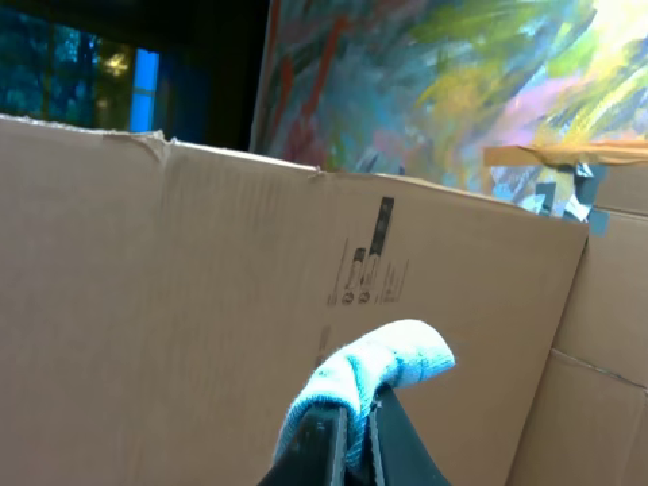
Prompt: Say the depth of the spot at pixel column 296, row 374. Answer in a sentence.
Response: The spot at pixel column 296, row 374 appears at a camera distance of 476 mm.

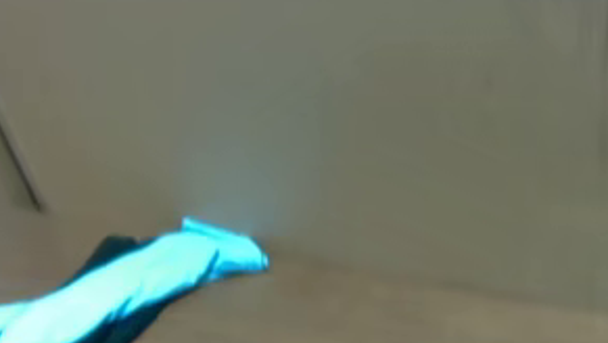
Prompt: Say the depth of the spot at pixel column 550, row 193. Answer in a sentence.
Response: The spot at pixel column 550, row 193 appears at a camera distance of 615 mm.

